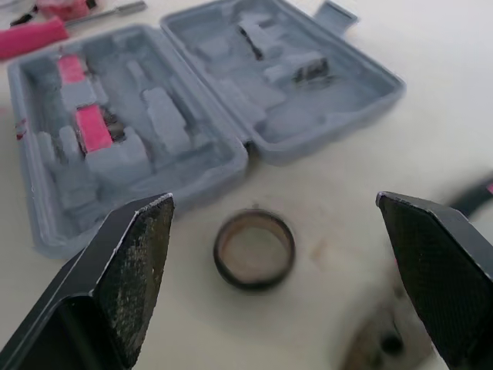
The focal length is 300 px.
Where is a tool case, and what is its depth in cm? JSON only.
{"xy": [134, 112], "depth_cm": 21.6}
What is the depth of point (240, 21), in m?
0.290
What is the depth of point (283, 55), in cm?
25.9
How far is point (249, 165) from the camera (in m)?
0.196
